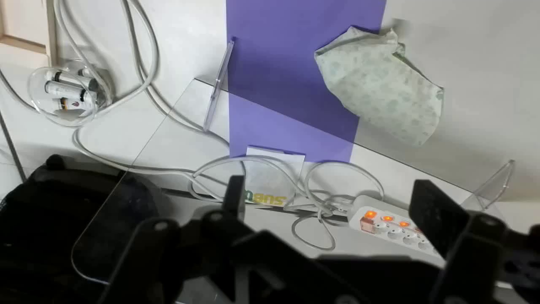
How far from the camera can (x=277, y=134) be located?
2.106 feet

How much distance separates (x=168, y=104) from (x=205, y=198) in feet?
0.827

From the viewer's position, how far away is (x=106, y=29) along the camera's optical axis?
21.48 inches

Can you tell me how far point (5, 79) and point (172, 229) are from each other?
2.357 ft

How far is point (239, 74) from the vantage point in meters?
0.577

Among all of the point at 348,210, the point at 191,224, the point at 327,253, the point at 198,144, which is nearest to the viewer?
the point at 191,224

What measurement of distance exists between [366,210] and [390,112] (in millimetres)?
232

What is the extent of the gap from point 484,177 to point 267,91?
505 mm

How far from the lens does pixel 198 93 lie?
605 millimetres

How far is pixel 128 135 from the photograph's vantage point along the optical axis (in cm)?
66.7

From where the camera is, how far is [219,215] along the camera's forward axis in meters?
0.115

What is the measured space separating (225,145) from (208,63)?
0.579ft

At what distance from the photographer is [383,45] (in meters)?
0.480

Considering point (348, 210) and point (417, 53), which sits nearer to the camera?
point (417, 53)

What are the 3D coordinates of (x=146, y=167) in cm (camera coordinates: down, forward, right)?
(3.3, 71.1, -28.6)

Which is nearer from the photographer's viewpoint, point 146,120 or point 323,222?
point 146,120

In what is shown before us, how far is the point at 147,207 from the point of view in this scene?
698 millimetres

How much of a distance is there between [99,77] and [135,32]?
11.1 centimetres

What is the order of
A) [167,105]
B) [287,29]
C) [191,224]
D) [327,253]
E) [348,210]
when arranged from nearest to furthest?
1. [191,224]
2. [287,29]
3. [167,105]
4. [348,210]
5. [327,253]

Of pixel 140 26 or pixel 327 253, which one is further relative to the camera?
pixel 327 253

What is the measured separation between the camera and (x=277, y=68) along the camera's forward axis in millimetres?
566

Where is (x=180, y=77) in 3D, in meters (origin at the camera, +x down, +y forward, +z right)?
(-0.145, 0.589, -0.173)

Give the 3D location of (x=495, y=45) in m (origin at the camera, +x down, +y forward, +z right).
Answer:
(-0.181, 0.522, 0.377)
